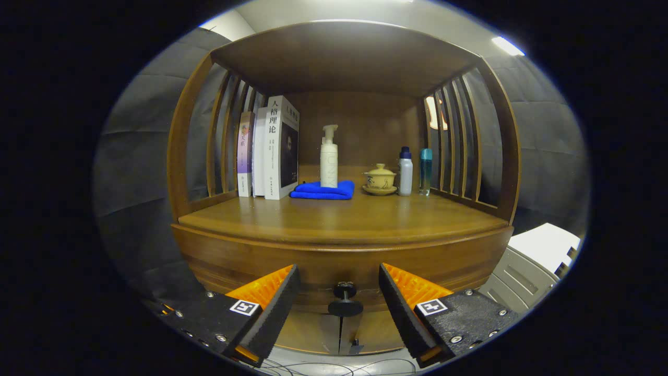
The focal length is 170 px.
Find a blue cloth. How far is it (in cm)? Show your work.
Location: (309, 189)
Opposite edges: (290, 192), (353, 189)
Span in pixels = sqrt((353 - 290)^2 + (192 - 189)^2) = 63 px
Real span: about 14.2 cm
Depth = focal length * real span / span in pixels = 170 * 14.2 / 63 = 38.3 cm
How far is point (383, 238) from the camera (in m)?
0.176
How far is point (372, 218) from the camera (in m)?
0.244
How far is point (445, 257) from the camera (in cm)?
17.0
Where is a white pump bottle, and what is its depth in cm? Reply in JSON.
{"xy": [327, 148], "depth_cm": 39.6}
